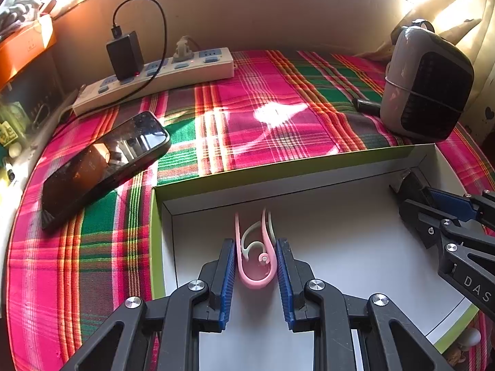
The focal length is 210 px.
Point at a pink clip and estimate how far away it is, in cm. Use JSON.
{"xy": [255, 274], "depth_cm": 11.1}
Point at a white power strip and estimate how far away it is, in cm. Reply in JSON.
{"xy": [214, 64], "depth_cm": 23.6}
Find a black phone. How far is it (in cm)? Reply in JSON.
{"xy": [134, 144], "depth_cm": 17.0}
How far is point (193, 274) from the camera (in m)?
0.118
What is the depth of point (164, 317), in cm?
6.2
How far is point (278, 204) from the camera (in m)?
0.146
